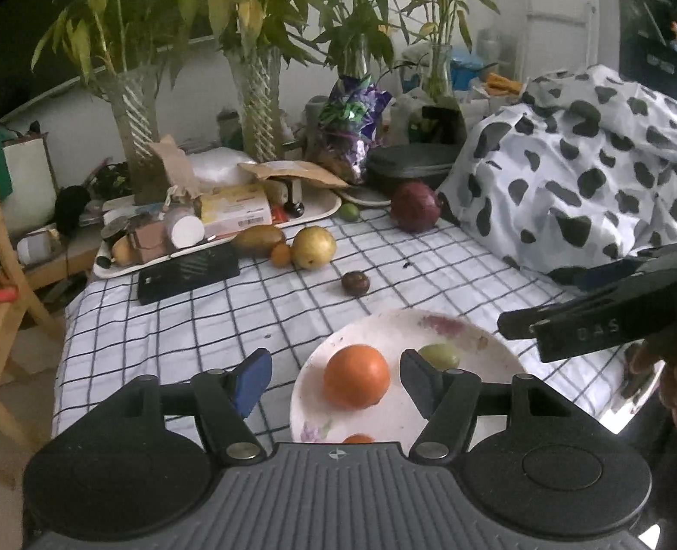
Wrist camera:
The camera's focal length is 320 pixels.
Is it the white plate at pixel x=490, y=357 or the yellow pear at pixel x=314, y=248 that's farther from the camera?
The yellow pear

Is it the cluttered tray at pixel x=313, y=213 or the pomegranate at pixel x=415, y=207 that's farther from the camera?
The cluttered tray

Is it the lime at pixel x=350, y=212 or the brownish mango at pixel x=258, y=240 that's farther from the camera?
The lime

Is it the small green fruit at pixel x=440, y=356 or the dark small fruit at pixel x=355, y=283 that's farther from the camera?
The dark small fruit

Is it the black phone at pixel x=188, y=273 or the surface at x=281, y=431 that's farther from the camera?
The black phone at pixel x=188, y=273

